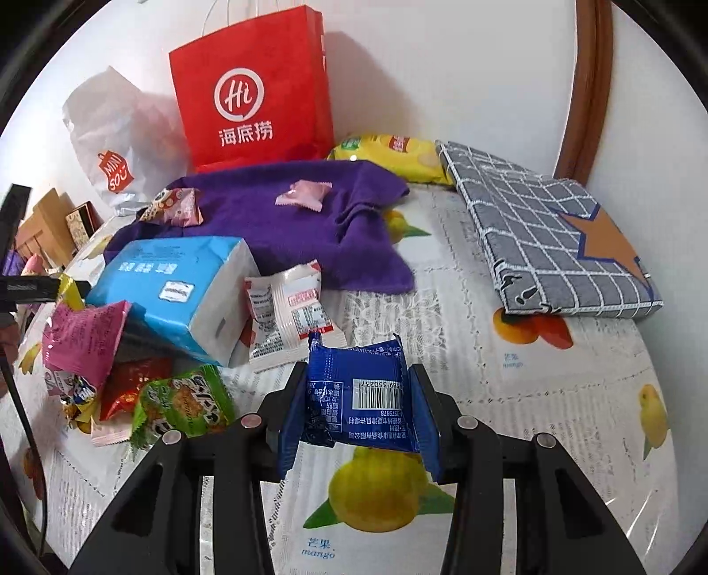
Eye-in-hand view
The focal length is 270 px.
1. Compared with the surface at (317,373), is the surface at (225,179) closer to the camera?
No.
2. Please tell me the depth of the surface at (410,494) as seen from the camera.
120 mm.
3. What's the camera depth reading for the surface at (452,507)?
111 mm.
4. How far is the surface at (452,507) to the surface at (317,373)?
109 mm.
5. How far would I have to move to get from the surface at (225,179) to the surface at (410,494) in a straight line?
450 mm.
